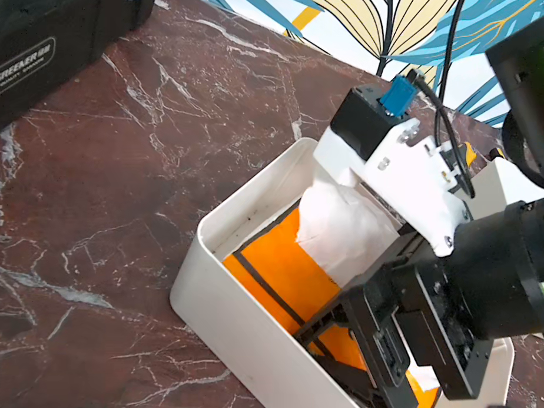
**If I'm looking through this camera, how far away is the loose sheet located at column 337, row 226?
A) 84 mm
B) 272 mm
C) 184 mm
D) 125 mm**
B

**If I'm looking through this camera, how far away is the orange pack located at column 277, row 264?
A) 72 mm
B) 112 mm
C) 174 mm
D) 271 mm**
D

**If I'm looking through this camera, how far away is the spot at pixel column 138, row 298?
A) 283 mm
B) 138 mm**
A

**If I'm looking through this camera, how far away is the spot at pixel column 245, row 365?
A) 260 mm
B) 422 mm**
A

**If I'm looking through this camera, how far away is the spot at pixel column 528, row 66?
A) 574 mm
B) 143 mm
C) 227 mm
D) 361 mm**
B

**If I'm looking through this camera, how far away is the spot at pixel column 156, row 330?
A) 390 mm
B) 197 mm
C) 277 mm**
C

